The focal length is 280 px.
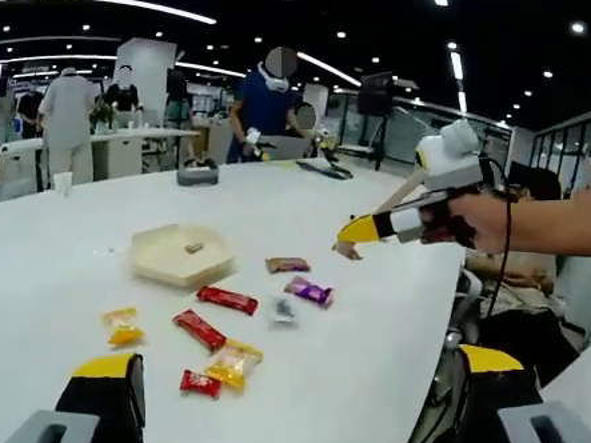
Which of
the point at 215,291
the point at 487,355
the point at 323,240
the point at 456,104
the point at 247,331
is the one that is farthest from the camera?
the point at 456,104

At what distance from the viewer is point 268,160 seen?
1.749m

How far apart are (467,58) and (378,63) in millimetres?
2070

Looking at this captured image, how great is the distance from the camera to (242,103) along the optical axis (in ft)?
5.450

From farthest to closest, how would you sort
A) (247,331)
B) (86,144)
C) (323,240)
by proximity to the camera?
1. (86,144)
2. (323,240)
3. (247,331)

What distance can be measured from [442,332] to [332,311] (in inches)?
7.84

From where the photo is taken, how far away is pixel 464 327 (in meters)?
0.932

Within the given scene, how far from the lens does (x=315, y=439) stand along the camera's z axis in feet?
0.747

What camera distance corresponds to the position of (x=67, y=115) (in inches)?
60.46

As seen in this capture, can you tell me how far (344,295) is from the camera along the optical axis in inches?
19.56

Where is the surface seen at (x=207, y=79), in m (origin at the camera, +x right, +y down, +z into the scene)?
(-1.971, -3.194, 5.567)

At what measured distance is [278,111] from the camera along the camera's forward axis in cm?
170.2

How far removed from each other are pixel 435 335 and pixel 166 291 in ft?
1.498

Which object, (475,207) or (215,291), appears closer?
(475,207)

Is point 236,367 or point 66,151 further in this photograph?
point 66,151

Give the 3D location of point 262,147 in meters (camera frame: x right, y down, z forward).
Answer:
(-0.203, -0.452, 1.679)

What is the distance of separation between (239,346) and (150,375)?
0.121m

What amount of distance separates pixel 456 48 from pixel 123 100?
5076mm

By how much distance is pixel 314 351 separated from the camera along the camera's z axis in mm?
356

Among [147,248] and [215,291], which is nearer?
[215,291]

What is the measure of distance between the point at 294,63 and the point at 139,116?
112.92 inches

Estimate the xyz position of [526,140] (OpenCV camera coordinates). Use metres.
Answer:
(5.588, -1.956, 4.932)

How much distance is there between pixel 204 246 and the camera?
1.898ft
